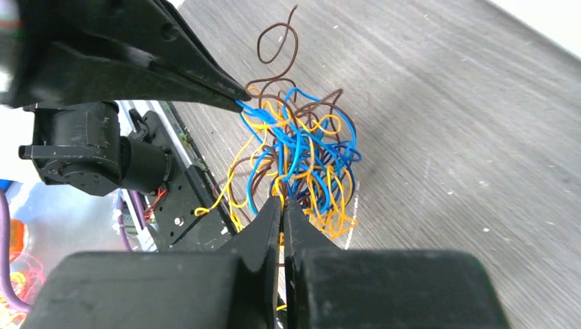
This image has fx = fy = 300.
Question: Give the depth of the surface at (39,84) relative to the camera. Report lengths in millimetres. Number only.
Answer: 104

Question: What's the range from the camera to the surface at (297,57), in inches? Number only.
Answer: 13.1

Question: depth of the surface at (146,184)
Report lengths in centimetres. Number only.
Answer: 36.1

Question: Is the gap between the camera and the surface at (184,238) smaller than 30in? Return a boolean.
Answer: true

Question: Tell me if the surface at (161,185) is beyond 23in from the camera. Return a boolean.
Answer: false

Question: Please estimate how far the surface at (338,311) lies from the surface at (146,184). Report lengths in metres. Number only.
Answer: 0.375

